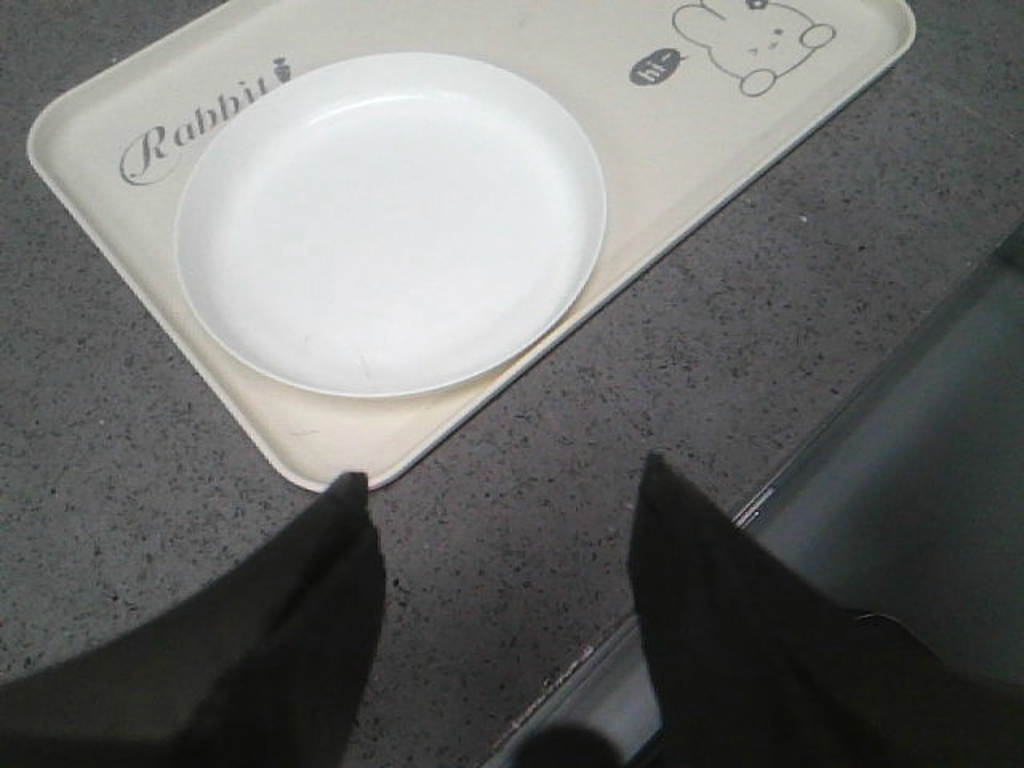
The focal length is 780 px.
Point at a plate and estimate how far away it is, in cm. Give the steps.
Position in the image: (394, 215)
Edge pixels: (175, 239), (606, 211)
Span in pixels = √((606 − 175)² + (239 − 211)²) = 432 px
True span ≈ 18.3 cm
Depth = focal length × true span ÷ span in pixels = 780 × 18.3 ÷ 432 = 33.0 cm
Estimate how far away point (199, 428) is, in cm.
31.3
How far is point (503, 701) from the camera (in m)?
0.261
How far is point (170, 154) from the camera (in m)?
0.381
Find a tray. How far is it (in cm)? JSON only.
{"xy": [95, 154], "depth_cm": 38.2}
